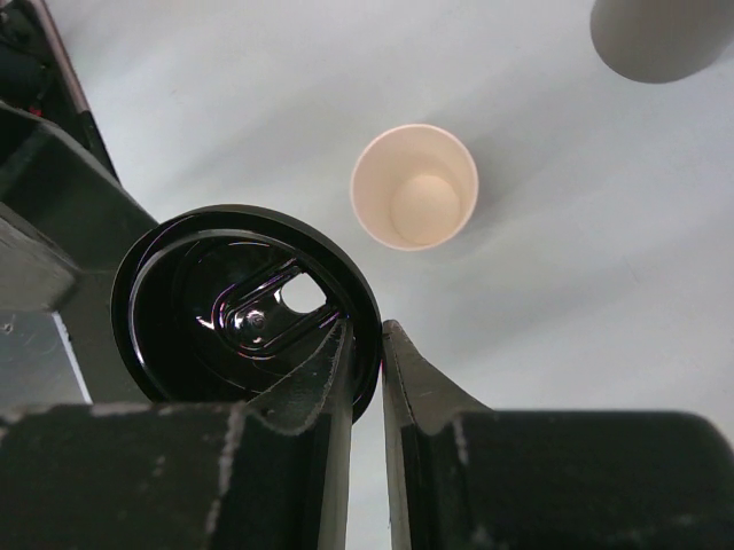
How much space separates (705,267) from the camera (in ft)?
1.132

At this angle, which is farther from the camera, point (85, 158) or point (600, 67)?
point (600, 67)

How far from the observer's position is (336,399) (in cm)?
8.5

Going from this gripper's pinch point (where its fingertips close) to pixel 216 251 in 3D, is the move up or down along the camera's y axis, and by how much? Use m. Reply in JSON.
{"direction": "up", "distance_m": 0.026}

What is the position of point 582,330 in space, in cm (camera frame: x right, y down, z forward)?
(17.1, 4.3, 36.3)

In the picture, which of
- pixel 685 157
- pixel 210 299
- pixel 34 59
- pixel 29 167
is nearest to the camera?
pixel 210 299

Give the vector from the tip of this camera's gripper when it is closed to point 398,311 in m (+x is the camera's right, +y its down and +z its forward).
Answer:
(0.024, 0.012, 0.247)

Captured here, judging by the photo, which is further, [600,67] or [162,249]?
[600,67]

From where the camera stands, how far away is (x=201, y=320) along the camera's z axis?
0.541 feet

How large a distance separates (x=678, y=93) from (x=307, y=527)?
16.82 inches

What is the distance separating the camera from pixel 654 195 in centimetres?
35.5

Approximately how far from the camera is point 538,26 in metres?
0.380

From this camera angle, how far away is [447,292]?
38.8cm

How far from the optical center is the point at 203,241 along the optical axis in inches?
5.85

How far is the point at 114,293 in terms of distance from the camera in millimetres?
144

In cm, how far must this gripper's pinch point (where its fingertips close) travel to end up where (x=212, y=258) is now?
6.0

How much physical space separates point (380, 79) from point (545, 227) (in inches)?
7.83

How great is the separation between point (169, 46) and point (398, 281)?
0.343 metres

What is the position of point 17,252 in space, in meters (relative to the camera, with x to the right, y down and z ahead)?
(-0.080, -0.006, 0.100)

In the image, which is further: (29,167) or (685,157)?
(685,157)

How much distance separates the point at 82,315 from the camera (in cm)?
46.7

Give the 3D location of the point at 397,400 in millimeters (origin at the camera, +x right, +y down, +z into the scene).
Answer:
(5, 23, 85)

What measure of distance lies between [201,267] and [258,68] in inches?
13.72

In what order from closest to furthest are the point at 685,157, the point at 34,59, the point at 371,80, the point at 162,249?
the point at 162,249 < the point at 685,157 < the point at 371,80 < the point at 34,59

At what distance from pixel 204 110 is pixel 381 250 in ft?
0.762

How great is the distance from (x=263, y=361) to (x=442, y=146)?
22.2 centimetres

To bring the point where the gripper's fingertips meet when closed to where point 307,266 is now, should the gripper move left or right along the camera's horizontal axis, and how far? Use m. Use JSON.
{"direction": "left", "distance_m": 0.018}
